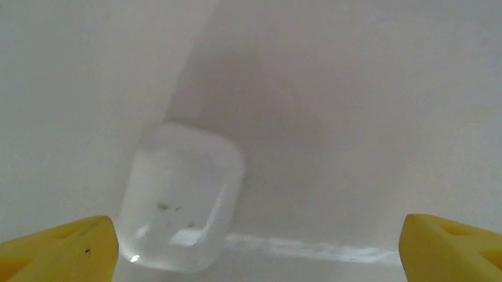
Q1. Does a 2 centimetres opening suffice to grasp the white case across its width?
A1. No.

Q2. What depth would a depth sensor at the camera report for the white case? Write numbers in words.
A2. Thirteen centimetres.

